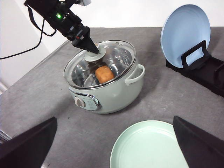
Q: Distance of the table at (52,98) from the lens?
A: approx. 67cm
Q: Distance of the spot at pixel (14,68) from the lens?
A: approx. 141cm
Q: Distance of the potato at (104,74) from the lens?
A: approx. 52cm
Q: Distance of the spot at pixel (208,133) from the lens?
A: approx. 8cm
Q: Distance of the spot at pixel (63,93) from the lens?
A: approx. 67cm
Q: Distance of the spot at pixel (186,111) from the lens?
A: approx. 45cm
